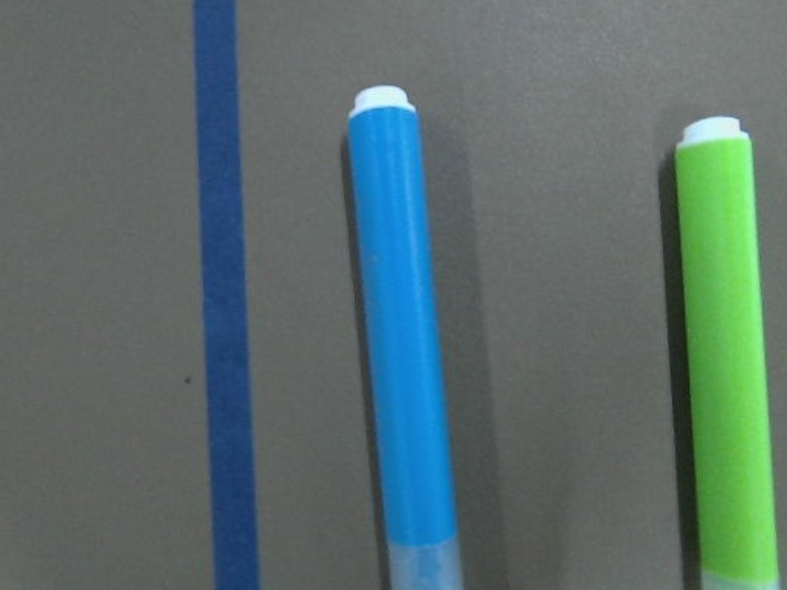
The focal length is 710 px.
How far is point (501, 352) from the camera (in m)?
0.161
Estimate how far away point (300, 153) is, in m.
0.165
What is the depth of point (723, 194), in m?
0.151
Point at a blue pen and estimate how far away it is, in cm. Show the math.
Location: (382, 126)
Opposite edges: (372, 370), (440, 364)
Span in the image = sqrt((440 - 372)^2 + (370 - 364)^2) = 68 px
Physical span ≈ 1.5 cm
Distance = focal length * physical span / span in the image = 710 * 1.5 / 68 = 15.7 cm
